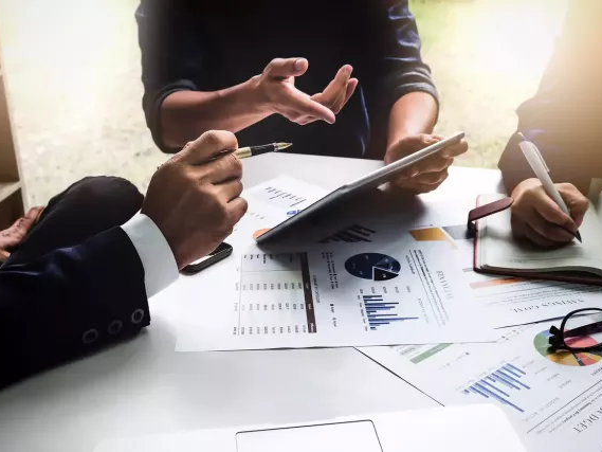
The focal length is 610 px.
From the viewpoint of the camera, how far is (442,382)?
1.97 ft

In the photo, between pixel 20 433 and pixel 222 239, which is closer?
pixel 20 433

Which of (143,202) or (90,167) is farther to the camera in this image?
(90,167)

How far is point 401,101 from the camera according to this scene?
4.21 feet

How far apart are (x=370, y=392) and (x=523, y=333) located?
0.65 feet

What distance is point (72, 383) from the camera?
1.96ft

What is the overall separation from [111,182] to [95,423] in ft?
1.34

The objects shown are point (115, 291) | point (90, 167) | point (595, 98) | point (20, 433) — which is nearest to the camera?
point (20, 433)

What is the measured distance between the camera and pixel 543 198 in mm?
847

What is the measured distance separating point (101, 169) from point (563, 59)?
1.78 m

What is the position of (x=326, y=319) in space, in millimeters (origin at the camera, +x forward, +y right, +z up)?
(694, 29, -105)

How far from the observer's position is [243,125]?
1.33 meters

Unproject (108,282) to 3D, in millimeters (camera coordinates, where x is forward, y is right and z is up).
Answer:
(648, -202, -59)

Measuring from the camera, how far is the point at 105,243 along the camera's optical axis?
0.66m

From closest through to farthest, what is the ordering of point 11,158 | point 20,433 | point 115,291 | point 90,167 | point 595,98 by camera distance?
point 20,433
point 115,291
point 595,98
point 11,158
point 90,167

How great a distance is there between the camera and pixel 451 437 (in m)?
0.54

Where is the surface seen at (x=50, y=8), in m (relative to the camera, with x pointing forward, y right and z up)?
(2.65, -1.08, 0.93)

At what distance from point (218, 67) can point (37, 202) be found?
1.06 metres

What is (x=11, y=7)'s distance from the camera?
2.68 m

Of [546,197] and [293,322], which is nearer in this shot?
[293,322]

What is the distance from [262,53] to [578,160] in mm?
723

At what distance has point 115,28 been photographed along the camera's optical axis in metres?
2.74

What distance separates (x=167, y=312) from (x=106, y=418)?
0.17 meters
